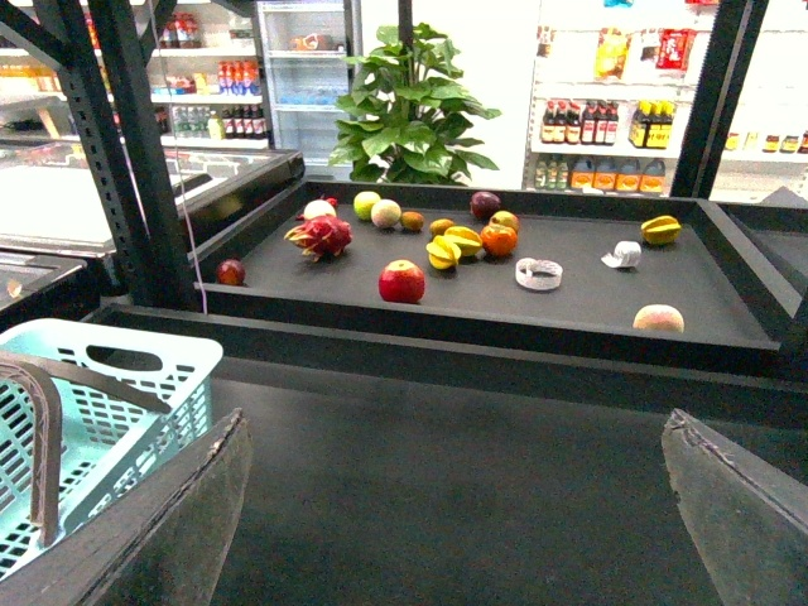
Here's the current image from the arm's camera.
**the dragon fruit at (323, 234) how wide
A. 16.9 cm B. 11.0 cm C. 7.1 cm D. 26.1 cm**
B

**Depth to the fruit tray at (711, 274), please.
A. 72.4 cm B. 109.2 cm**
B

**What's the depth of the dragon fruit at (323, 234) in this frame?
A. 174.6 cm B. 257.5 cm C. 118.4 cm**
C

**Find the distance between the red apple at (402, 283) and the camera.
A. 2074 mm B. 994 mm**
B

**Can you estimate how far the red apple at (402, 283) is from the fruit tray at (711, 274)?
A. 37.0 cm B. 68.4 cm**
B

